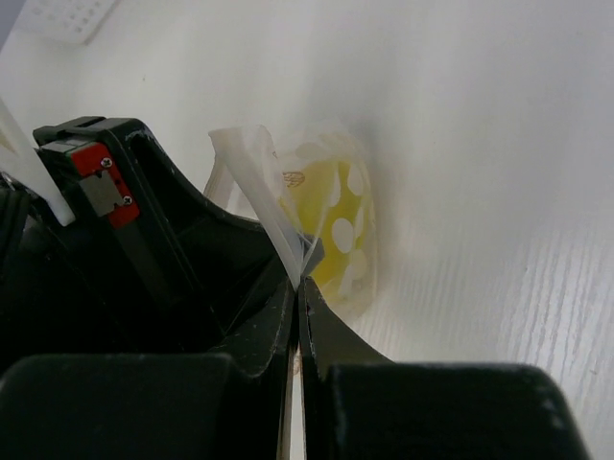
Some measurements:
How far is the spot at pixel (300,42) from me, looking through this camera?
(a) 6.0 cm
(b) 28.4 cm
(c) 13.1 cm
b
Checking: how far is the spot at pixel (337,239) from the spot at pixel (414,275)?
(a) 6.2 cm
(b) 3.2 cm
a
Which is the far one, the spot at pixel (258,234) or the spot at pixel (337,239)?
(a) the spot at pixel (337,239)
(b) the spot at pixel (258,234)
a
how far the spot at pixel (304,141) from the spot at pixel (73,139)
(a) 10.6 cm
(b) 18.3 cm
b
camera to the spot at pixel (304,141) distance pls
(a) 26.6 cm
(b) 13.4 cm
a
